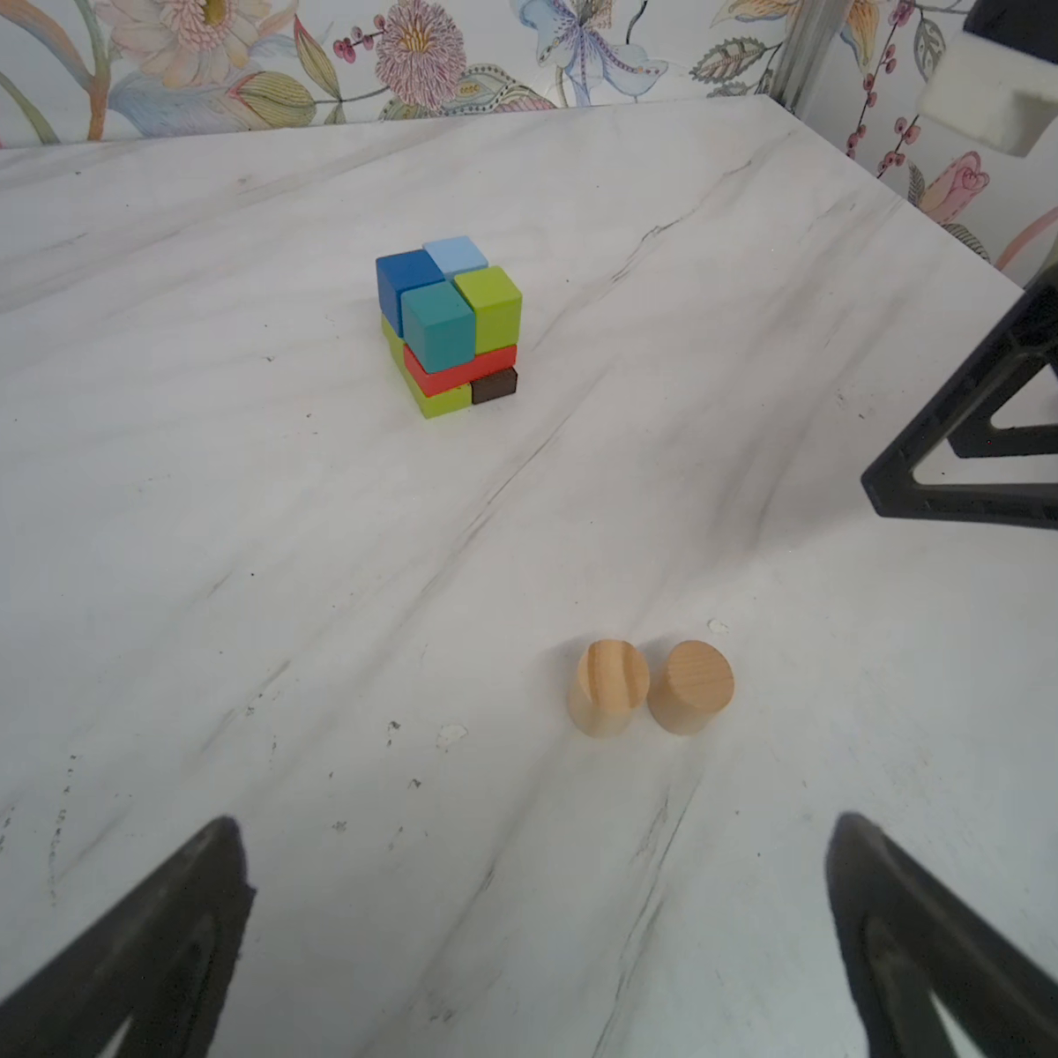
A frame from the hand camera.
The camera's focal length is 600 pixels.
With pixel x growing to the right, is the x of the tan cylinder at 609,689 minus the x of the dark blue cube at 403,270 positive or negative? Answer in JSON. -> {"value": "positive"}
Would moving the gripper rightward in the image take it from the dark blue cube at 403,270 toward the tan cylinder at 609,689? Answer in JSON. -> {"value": "yes"}
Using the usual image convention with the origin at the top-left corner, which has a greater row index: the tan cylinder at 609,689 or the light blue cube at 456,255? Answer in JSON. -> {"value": "the tan cylinder"}
